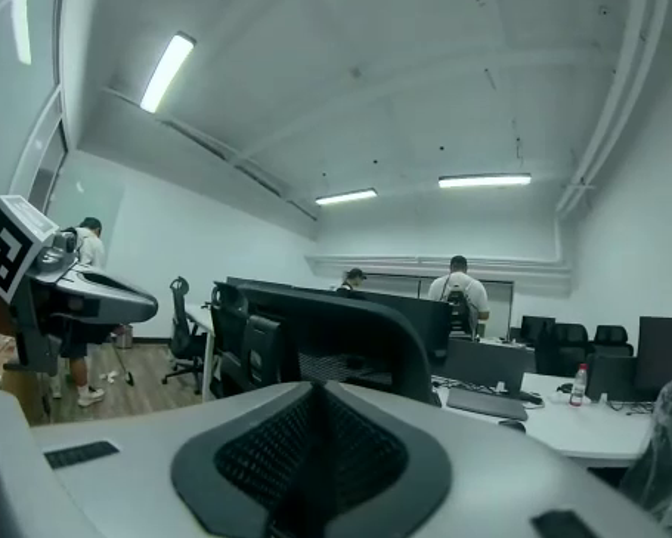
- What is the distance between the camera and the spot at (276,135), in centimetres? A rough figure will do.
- Roughly 304 cm.
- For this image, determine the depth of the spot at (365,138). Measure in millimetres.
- Roughly 3067 mm.
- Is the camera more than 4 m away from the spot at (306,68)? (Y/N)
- N.
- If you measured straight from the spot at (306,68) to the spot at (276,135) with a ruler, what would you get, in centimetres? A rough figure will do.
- Roughly 121 cm.
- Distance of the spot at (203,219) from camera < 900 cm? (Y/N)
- Y.
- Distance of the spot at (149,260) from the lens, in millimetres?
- Roughly 2794 mm.
